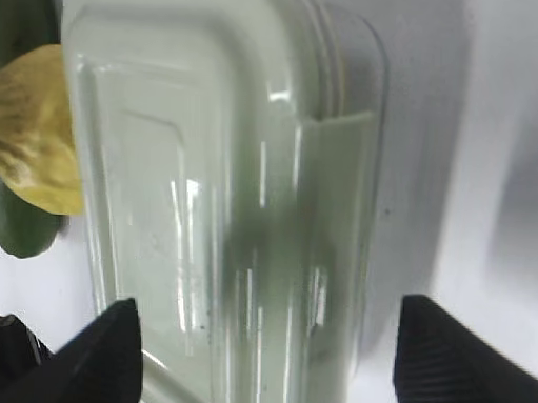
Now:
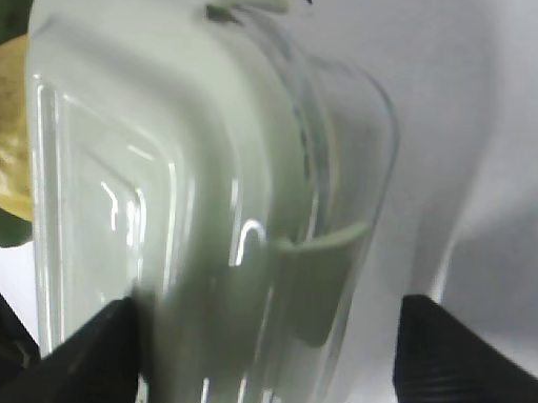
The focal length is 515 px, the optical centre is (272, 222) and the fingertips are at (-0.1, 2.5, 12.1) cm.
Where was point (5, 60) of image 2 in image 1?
[21, 71]
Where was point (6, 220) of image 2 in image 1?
[30, 220]
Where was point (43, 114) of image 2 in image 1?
[84, 93]
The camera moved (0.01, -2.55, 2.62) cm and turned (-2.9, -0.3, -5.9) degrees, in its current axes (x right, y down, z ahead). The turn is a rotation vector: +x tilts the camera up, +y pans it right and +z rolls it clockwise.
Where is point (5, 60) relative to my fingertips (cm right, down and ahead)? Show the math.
Same point in image 1: (21, 71)
Lens distortion: small
Without the rotation = (21, 71) rotated by (2.9, 0.3, 5.9) degrees = (38, 17)
Shift in y = 17 - 60 = -43 px
Pixels from centre = 17 - 222 = -205 px
Depth = (focal length * move down - pixels from centre * move ahead) / shift = (515 * (-2.55) - (-205) * 2.62) / (-43) = (-1313.25 - (-537.1)) / (-43) = -776.15 / (-43) = 18.1 cm
Right of the camera = (x - centre x) * depth / focal length = (5 - 272) * 18.1 / 515 = -9.4 cm
Down from the camera = (y - centre y) * depth / focal length = (60 - 222) * 18.1 / 515 = -5.7 cm
From the fingertips = (right, down, depth) - fingertips = (-9.4, -5.7, 18.1) - (-0.1, 2.5, 12.1) = (-9.3, -8.2, 6.0) cm
Is that point where the fingertips would close? no
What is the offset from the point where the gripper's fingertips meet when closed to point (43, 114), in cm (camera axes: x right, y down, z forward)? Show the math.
Same point in image 1: (84, 93)
Lens distortion: small
Without the rotation = (84, 93) rotated by (2.9, 0.3, 5.9) degrees = (100, 46)
Shift in y = 46 - 114 = -68 px
Pixels from centre = 46 - 222 = -176 px
Depth = (focal length * move down - pixels from centre * move ahead) / shift = (515 * (-2.55) - (-176) * 2.62) / (-68) = (-1313.25 - (-461.12)) / (-68) = -852.13 / (-68) = 12.5 cm
Right of the camera = (x - centre x) * depth / focal length = (43 - 272) * 12.5 / 515 = -5.6 cm
Down from the camera = (y - centre y) * depth / focal length = (114 - 222) * 12.5 / 515 = -2.6 cm
From the fingertips = (right, down, depth) - fingertips = (-5.6, -2.6, 12.5) - (-0.1, 2.5, 12.1) = (-5.5, -5.1, 0.4) cm
Is that point where the fingertips would close? no
